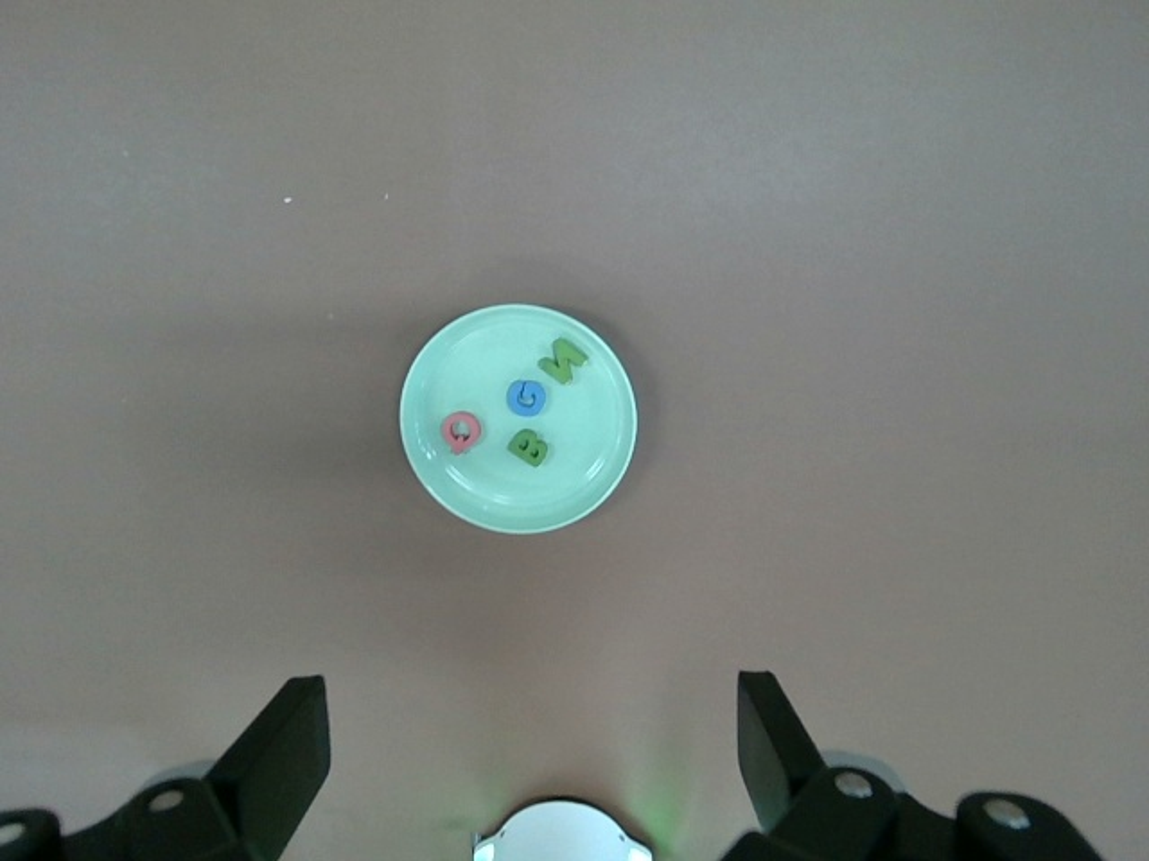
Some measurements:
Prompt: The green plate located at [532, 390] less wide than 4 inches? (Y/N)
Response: N.

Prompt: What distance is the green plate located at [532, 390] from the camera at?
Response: About 59.4 centimeters.

